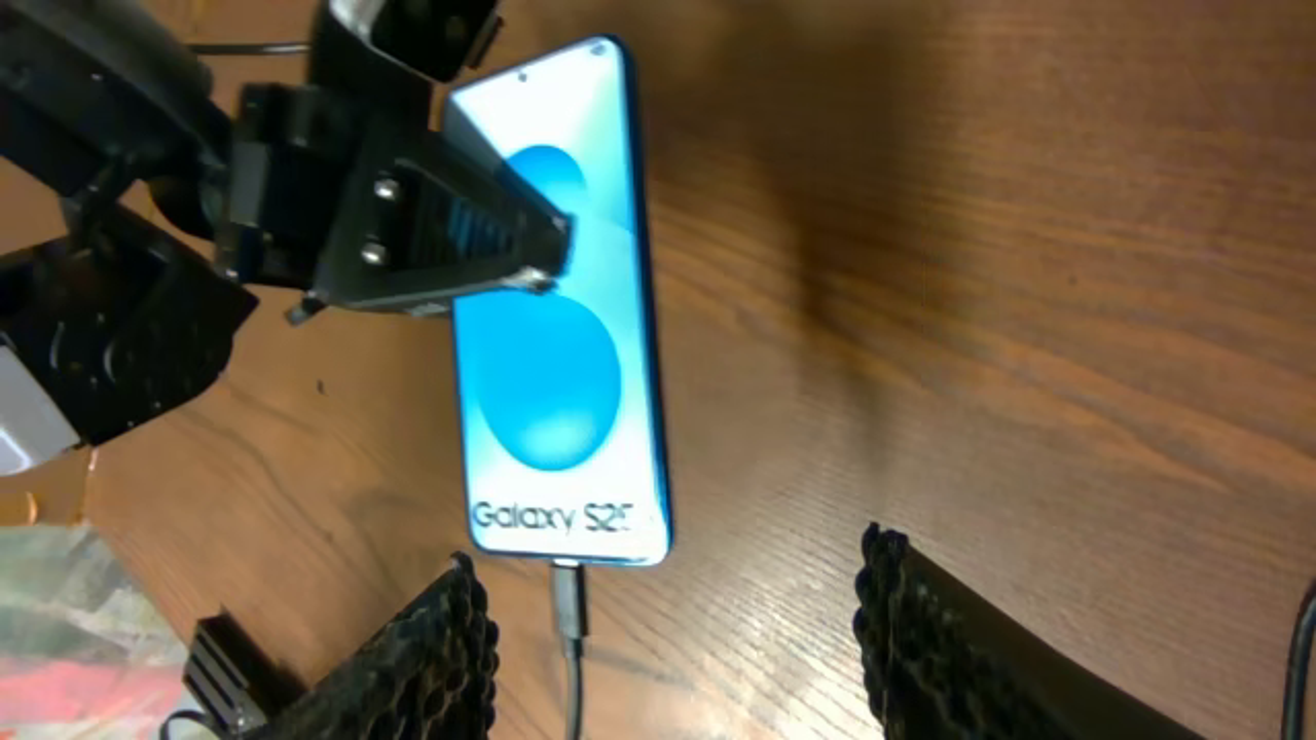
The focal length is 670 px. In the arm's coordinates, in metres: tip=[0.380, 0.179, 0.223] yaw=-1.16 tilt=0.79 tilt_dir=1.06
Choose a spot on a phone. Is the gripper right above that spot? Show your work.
Phone: pixel (568, 496)
Going straight down, the gripper lands at: (931, 527)
Error right in the image ≈ -0.079 m
Error up in the image ≈ 0.015 m
Image right, in the arm's axes = (cos(yaw), sin(yaw)) = (cos(-1.16), sin(-1.16)) = (0.399, -0.917)
Image up, in the arm's axes = (-sin(yaw), cos(yaw)) = (0.917, 0.399)
Move = error right × image right + error up × image up = -0.079 × (0.399, -0.917) + 0.015 × (0.917, 0.399) = (-0.018, 0.078) m
Target = tip + move = (0.380, 0.179) + (-0.018, 0.078) = (0.362, 0.257) m
Distance to move = √((-0.018)² + 0.078²) = 0.080 m
Lined up (within 0.02 m)? 0.080 ≥ 0.02, so no
